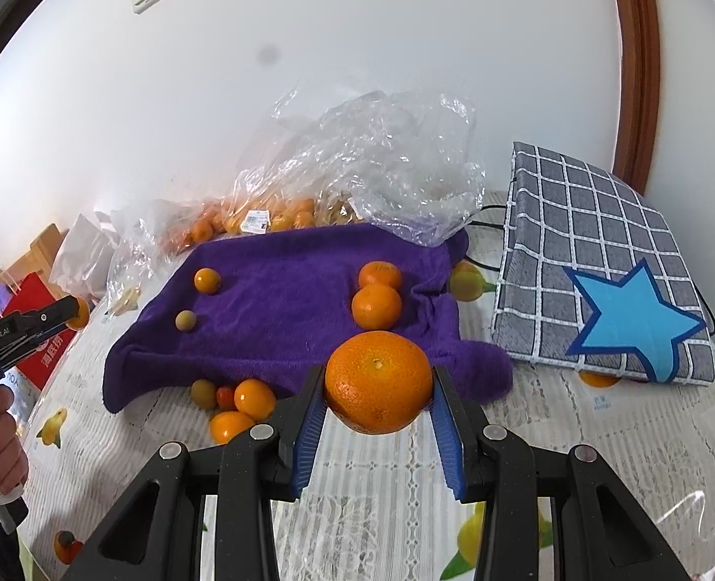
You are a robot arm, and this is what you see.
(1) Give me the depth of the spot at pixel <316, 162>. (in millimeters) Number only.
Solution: 449
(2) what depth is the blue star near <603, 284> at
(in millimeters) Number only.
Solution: 235
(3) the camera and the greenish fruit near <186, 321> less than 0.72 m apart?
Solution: Yes
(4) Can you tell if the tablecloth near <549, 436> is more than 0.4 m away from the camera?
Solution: No
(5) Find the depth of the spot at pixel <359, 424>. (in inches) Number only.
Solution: 4.0
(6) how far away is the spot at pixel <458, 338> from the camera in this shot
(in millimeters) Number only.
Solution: 215
